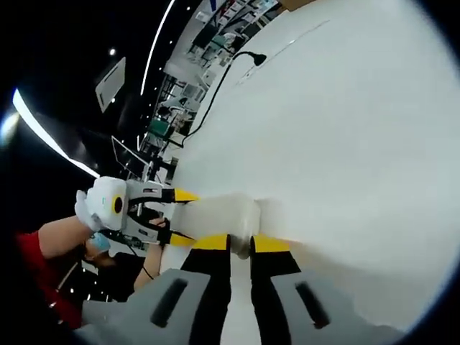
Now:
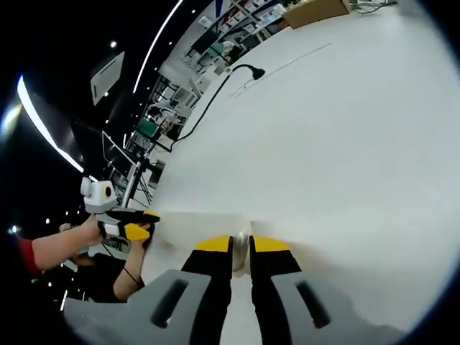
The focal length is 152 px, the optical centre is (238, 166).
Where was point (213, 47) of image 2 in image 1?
[214, 41]
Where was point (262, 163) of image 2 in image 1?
[267, 151]
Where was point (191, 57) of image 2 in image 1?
[194, 52]
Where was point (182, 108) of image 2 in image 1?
[192, 104]
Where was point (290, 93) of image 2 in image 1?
[292, 75]
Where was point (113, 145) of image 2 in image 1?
[125, 148]
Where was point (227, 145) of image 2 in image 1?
[233, 136]
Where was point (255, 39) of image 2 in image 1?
[256, 27]
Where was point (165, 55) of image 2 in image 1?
[168, 54]
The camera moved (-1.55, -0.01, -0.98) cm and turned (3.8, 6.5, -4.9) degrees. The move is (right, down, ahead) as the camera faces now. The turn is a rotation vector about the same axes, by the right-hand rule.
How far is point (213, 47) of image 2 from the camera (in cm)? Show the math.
Match in image 1: (214, 41)
Lens distortion: too large to triangulate
Estimated depth ≈ 331.1 cm
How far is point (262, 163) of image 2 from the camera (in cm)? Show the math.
Match in image 1: (267, 151)
Lens distortion: small
Without the rotation = (267, 151) rotated by (-3.8, -6.5, 4.9) degrees = (250, 163)
Disparity in x = 250 - 262 = -12 px
Pixels from centre = 250 - 238 = 12 px
Depth = (focal length × move right - pixels from centre × move ahead) / disparity = (152 × (-1.55) - 12 × (-0.98)) / (-12) = (-235.6 - (-11.76)) / (-12) = -223.84 / (-12) = 18.7 cm
